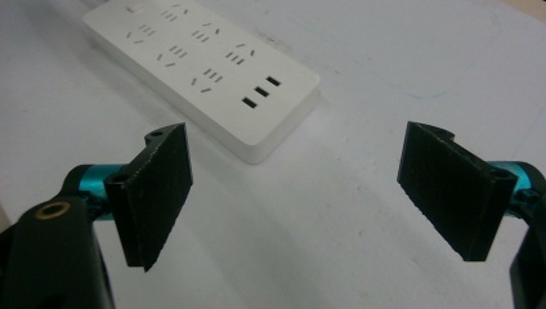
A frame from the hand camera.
I want to know how far the surface at (x=207, y=19) is from the power strip at (x=206, y=71). Answer in cm. Round it.
6 centimetres.
Tell me the distance from the camera to the power strip at (x=206, y=71). Answer in cm. Round it.
23 centimetres.
Measure the straight-line distance from the surface at (x=66, y=206) to the surface at (x=486, y=210). Answer in cm. Round it.
11 centimetres.
What distance is the surface at (x=66, y=206) from the camera at (cm)? Round it.
7 centimetres.
What is the depth value of the surface at (x=486, y=210) (cm)? Round it.
7 centimetres.
what is distance of the surface at (x=259, y=294) to the camera
Answer in cm. Round it.
18 centimetres.
How far from the surface at (x=451, y=280) is the surface at (x=146, y=63) (cm)? Round it.
27 centimetres.
